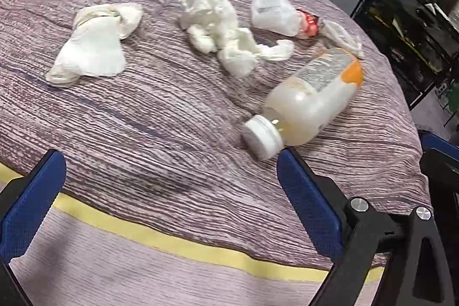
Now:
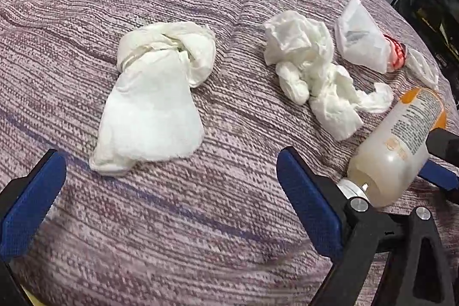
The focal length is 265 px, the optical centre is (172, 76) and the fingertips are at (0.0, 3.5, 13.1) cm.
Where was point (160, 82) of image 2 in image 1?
[99, 35]
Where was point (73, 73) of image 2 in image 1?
[43, 36]
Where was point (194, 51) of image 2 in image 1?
[124, 16]
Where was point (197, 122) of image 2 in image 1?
[121, 58]
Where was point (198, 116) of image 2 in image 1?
[123, 55]
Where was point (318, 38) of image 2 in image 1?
[216, 3]
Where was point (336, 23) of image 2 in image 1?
[252, 3]
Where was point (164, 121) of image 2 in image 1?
[98, 57]
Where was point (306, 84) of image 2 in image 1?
[211, 39]
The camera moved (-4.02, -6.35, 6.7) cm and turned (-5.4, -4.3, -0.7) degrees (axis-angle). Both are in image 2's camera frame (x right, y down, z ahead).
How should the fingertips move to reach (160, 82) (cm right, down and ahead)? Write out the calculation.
In image 1: (99, 35)
Lens distortion: small
With the camera's turn undone = (99, 35) rotated by (5.4, 4.3, 0.7) degrees = (119, 9)
Parallax in y = 9 - 82 = -73 px
Pixels from centre = 9 - 76 = -67 px
Depth = (focal length * move down - pixels from centre * move ahead) / parallax = (265 * (-6.35) - (-67) * 6.7) / (-73) = (-1682.75 - (-448.9)) / (-73) = -1233.85 / (-73) = 16.9 cm
Right of the camera = (x - centre x) * depth / focal length = (160 - 172) * 16.9 / 265 = -0.8 cm
Down from the camera = (y - centre y) * depth / focal length = (82 - 76) * 16.9 / 265 = 0.4 cm
From the fingertips = (right, down, depth) - fingertips = (-0.8, 0.4, 16.9) - (0.0, 3.5, 13.1) = (-0.8, -3.1, 3.8) cm
Between the fingers? no
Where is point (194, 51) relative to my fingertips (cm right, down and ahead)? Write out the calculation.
In image 1: (124, 16)
Lens distortion: small
With the camera's turn undone = (124, 16) rotated by (5.4, 4.3, 0.7) degrees = (144, -11)
Parallax in y = -11 - 51 = -62 px
Pixels from centre = -11 - 76 = -87 px
Depth = (focal length * move down - pixels from centre * move ahead) / parallax = (265 * (-6.35) - (-87) * 6.7) / (-62) = (-1682.75 - (-582.9)) / (-62) = -1099.85 / (-62) = 17.7 cm
Right of the camera = (x - centre x) * depth / focal length = (194 - 172) * 17.7 / 265 = 1.5 cm
Down from the camera = (y - centre y) * depth / focal length = (51 - 76) * 17.7 / 265 = -1.7 cm
From the fingertips = (right, down, depth) - fingertips = (1.5, -1.7, 17.7) - (0.0, 3.5, 13.1) = (1.5, -5.2, 4.6) cm
Between the fingers? no
